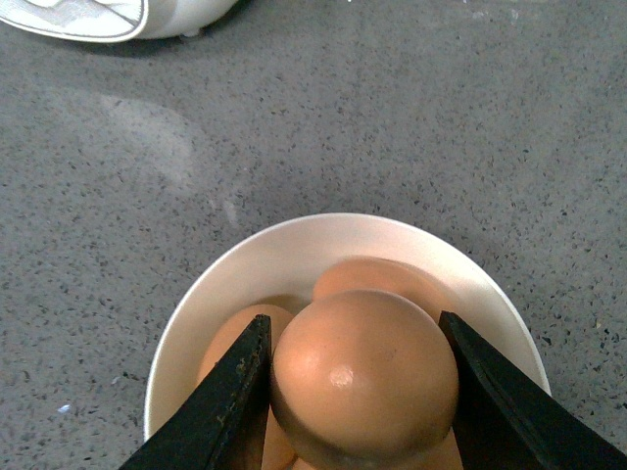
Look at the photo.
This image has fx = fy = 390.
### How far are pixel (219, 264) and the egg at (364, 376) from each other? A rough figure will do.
3 inches

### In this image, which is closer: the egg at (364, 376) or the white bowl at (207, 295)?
The egg

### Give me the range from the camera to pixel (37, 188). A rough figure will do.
9 inches

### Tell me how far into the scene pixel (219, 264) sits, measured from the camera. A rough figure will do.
5 inches

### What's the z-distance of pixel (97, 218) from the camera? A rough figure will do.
8 inches

